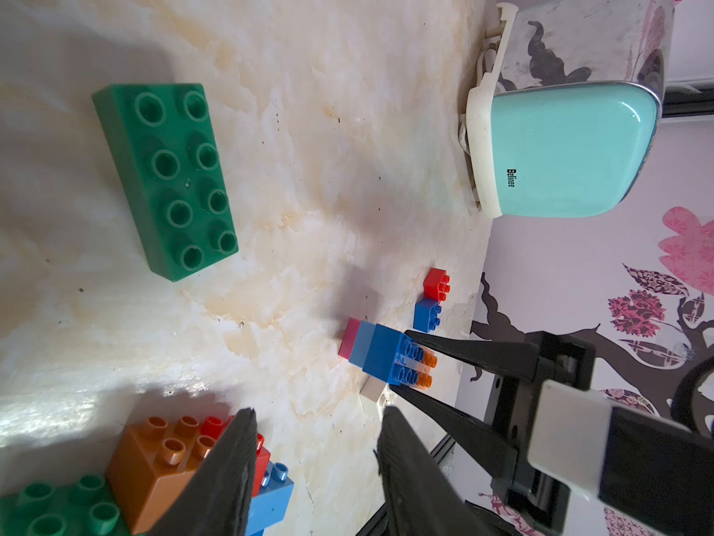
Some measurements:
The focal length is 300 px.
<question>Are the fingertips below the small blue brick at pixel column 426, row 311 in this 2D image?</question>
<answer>Yes.</answer>
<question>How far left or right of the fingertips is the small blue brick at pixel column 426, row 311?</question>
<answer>Right 13.7cm.</answer>
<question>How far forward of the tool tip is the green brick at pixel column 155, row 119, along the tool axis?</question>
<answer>Roughly 4.3cm.</answer>
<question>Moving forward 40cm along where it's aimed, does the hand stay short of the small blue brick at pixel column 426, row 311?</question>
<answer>No.</answer>
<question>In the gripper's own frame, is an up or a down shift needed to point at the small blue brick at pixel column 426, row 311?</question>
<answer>Down.</answer>
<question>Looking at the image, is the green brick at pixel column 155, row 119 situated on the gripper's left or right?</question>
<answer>Left.</answer>
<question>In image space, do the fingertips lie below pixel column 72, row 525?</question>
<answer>No.</answer>
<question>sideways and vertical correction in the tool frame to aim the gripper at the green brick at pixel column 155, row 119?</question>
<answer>Left 5.1cm, then up 8.1cm.</answer>
